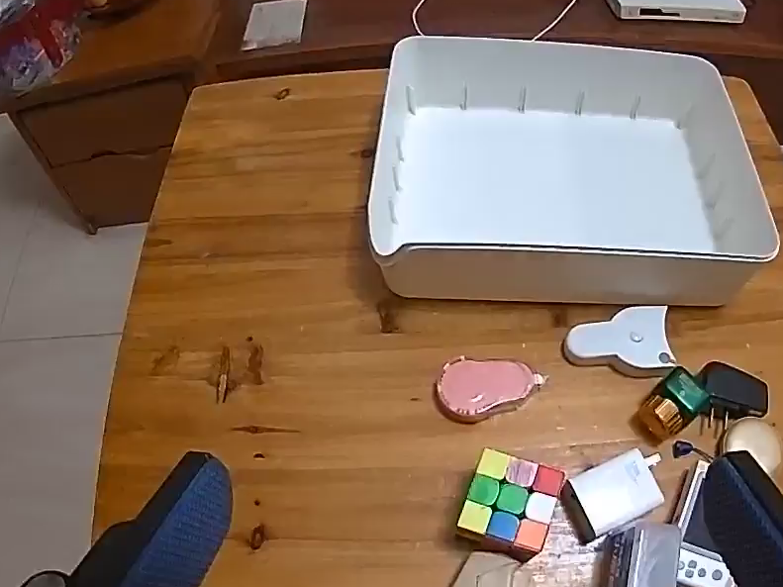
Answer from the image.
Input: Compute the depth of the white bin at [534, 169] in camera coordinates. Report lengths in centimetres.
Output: 55.6 centimetres
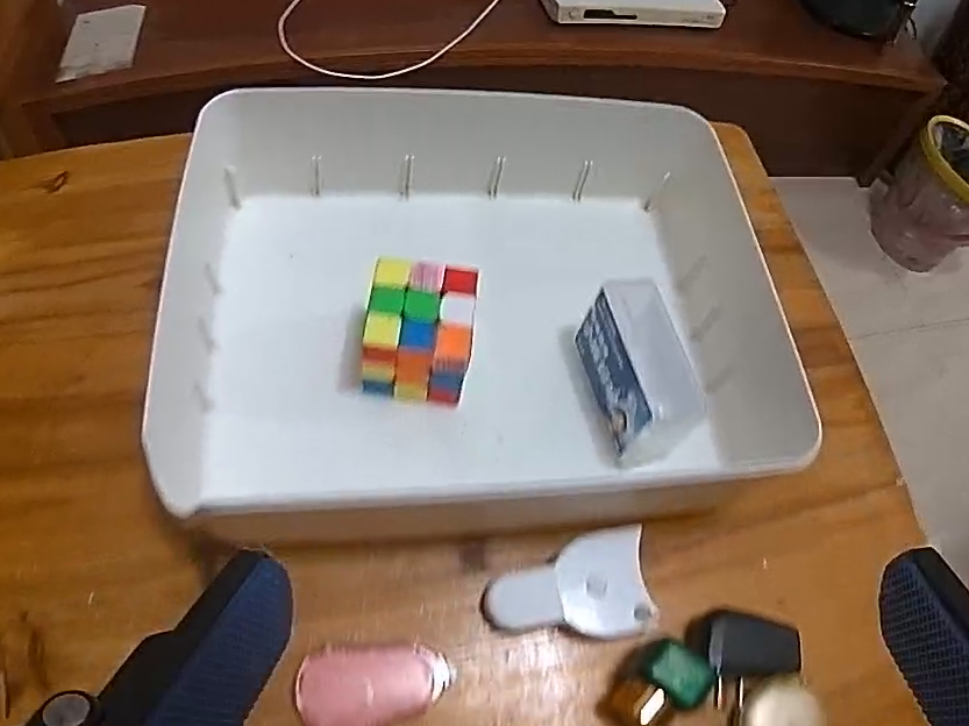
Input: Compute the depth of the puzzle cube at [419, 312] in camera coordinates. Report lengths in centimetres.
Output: 34.7 centimetres
